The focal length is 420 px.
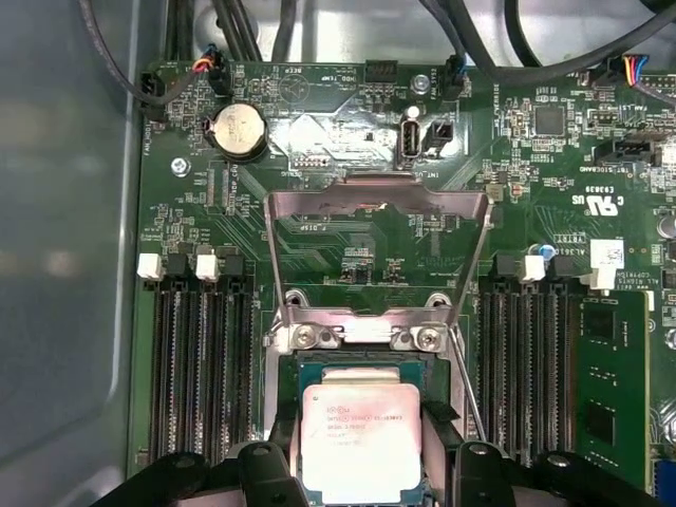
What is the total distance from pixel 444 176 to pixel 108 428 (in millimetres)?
156

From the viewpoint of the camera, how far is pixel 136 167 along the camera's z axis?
164 mm

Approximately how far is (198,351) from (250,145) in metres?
0.08

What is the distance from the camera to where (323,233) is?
6.44 inches

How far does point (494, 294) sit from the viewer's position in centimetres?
16.0

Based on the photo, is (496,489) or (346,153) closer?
(496,489)

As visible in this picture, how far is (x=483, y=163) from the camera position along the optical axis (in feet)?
0.54

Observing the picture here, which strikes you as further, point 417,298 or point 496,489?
point 417,298

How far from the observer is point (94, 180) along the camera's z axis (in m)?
0.14

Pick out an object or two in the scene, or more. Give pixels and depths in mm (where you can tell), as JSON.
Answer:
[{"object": "cpu cover", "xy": [379, 200]}, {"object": "green motherboard", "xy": [529, 158], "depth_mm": 165}]

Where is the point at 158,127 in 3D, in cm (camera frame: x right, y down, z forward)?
(-7.1, -5.2, 16.7)

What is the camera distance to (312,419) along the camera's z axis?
15.3 centimetres

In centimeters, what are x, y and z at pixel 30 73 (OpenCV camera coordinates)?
(-8.1, -4.9, 10.9)

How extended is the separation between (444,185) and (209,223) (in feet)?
0.31

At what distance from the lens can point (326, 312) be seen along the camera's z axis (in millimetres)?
159

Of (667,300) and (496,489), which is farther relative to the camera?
(667,300)

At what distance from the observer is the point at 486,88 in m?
0.17

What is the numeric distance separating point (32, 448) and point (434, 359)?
12.9cm
